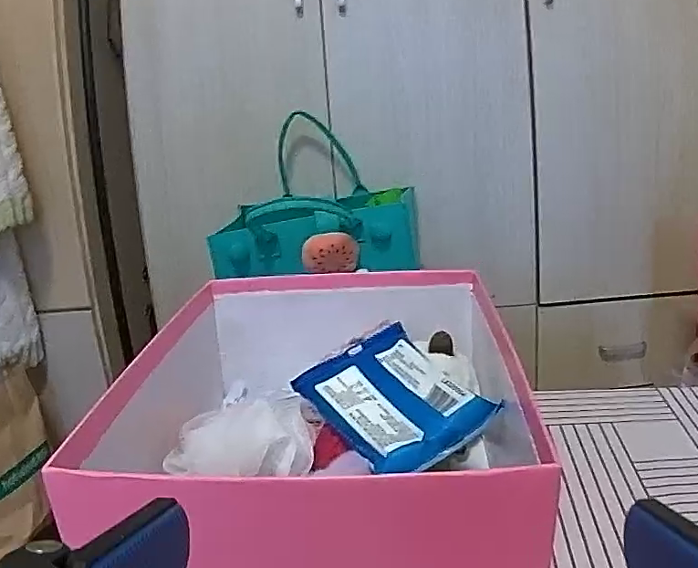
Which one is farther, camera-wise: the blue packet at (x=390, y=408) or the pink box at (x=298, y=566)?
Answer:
the blue packet
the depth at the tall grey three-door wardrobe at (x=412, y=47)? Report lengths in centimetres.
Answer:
110.8 centimetres
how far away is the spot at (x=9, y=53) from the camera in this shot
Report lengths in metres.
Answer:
1.172 metres
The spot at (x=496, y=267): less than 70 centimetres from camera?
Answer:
no
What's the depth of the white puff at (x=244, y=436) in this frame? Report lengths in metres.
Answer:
0.356 metres
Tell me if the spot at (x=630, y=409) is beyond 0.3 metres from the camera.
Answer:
yes
